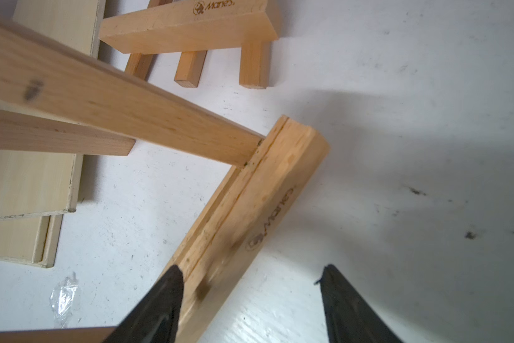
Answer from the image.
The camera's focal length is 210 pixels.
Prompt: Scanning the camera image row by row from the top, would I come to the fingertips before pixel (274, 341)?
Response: yes

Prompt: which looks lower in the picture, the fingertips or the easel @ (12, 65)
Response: the fingertips

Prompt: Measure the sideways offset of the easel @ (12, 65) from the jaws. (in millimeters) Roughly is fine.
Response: left by 64 mm

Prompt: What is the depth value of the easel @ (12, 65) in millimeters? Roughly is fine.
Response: 56 mm

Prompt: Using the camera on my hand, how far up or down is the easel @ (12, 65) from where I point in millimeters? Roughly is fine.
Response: up by 83 mm

